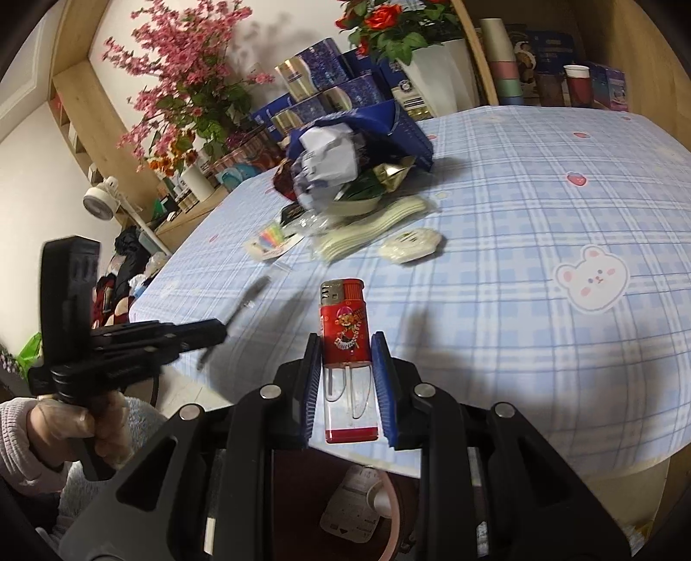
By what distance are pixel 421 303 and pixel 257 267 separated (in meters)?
0.219

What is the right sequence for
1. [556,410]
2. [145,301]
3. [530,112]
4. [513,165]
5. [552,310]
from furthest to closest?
[145,301]
[530,112]
[513,165]
[552,310]
[556,410]

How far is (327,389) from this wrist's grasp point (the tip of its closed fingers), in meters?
0.024

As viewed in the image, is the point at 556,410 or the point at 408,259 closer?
the point at 556,410

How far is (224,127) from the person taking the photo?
3.087ft

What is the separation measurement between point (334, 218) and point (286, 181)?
0.435 ft

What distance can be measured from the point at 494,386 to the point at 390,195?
235 mm

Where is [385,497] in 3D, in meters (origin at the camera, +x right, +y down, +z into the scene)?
(0.068, 0.377, 0.334)

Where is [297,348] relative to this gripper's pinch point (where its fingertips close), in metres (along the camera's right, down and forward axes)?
(-0.039, 0.020, 0.071)

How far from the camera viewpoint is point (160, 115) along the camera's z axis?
2.520ft

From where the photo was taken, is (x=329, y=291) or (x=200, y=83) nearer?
(x=329, y=291)

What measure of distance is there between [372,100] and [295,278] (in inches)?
27.09

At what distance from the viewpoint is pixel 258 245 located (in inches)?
13.98

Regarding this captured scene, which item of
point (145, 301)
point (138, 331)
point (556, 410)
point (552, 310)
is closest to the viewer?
point (556, 410)

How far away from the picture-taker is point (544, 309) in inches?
5.23

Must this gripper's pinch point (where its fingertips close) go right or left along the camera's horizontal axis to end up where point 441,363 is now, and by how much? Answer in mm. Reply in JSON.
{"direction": "right", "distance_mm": 55}

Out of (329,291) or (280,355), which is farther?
(280,355)

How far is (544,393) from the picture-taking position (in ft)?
0.334

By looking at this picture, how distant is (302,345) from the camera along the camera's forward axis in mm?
202

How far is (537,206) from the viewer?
0.190 metres

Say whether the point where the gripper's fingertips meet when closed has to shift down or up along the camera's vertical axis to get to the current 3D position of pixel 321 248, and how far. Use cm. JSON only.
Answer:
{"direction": "up", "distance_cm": 6.4}

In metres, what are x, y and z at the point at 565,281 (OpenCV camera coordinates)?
(0.149, 0.003, 0.135)

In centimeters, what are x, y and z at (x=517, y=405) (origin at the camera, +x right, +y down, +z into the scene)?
(9.0, 6.8, 10.6)

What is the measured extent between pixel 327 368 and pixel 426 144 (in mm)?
275

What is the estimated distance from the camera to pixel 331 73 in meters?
0.634

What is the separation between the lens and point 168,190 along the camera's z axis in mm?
1537

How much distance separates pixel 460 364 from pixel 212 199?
1.247m
